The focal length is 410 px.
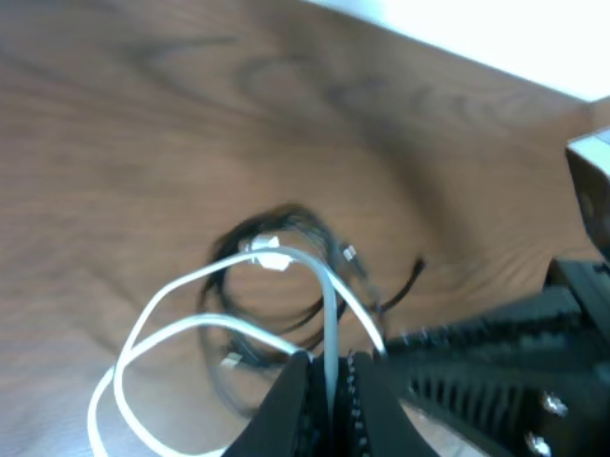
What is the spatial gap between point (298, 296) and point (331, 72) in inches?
9.70

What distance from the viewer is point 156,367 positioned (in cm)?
32.9

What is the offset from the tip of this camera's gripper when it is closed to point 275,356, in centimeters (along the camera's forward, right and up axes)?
(28.8, -3.2, -8.4)

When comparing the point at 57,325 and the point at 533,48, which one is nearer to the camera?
the point at 57,325

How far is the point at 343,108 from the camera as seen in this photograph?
460 millimetres

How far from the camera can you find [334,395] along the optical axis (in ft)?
0.27

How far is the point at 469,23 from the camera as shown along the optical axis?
1.704ft

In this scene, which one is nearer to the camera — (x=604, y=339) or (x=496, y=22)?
(x=604, y=339)

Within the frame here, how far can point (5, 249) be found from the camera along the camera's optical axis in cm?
28.6

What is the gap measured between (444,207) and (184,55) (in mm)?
357

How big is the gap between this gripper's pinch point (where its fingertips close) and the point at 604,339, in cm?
9.6

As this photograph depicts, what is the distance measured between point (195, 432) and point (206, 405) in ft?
0.07

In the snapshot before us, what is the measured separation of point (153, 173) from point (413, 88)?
352 mm

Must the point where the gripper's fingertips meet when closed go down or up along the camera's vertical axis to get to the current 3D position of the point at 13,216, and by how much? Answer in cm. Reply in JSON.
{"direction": "up", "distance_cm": 4.2}

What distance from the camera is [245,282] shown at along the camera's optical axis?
376 mm

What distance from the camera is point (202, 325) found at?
0.35 meters

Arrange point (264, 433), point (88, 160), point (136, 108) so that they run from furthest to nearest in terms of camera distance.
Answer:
point (136, 108) → point (88, 160) → point (264, 433)

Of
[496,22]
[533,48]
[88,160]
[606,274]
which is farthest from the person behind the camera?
[533,48]

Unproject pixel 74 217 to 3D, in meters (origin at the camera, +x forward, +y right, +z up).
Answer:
(0.310, -0.167, 0.008)

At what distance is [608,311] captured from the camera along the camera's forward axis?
13.7cm

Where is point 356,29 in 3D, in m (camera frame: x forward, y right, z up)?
(0.484, 0.061, 0.236)

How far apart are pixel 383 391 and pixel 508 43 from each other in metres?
0.65

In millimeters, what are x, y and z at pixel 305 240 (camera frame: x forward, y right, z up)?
(414, 1, -12)

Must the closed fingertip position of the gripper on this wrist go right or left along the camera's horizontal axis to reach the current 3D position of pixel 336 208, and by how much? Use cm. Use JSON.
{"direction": "right", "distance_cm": 2.9}

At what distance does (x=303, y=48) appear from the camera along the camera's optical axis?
0.44 m

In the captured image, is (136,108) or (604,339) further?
(136,108)

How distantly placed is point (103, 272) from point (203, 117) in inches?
6.09
